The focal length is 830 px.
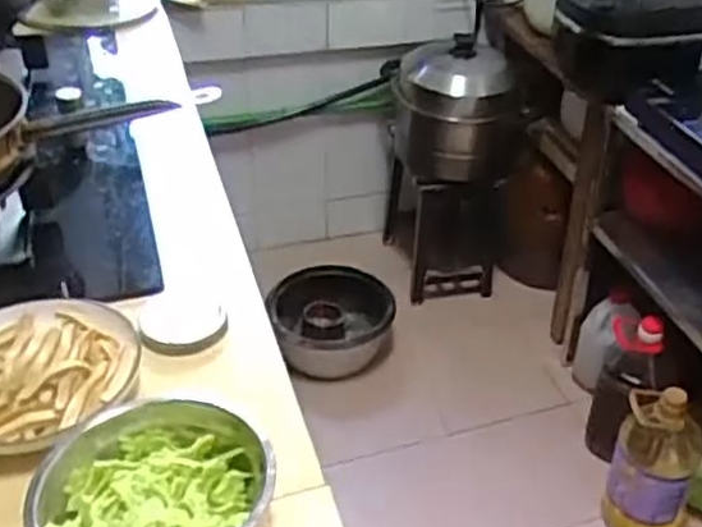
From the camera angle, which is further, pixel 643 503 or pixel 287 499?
pixel 643 503

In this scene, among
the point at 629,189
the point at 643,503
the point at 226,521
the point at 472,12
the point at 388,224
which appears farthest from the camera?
the point at 388,224

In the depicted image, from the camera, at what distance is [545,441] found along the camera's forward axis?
1717mm

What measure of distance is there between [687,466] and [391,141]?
103.5 cm

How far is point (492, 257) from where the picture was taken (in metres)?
1.992

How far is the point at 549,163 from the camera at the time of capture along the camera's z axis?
70.95 inches

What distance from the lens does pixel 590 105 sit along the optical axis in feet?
5.020

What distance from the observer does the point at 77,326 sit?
821mm

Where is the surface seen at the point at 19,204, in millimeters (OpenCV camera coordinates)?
(-360, -67, 971)

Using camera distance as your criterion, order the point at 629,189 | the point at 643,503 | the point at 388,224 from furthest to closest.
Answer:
the point at 388,224, the point at 629,189, the point at 643,503

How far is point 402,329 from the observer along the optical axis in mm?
2026

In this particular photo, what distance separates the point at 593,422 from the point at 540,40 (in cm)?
80.5

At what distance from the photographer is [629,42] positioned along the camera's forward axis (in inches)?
55.77

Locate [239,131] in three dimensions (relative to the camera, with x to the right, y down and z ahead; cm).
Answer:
(-25.2, -30.8, 196.9)

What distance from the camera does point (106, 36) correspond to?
1.404m

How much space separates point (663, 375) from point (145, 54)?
1.085 metres

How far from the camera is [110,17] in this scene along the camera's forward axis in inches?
57.85

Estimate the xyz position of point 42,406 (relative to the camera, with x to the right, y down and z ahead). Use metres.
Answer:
(-0.254, 0.118, 0.744)

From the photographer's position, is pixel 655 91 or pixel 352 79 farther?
pixel 352 79

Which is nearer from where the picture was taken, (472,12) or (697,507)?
(697,507)

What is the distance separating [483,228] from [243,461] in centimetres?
130.0

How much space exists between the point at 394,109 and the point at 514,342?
2.121ft

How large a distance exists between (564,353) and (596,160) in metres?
0.474
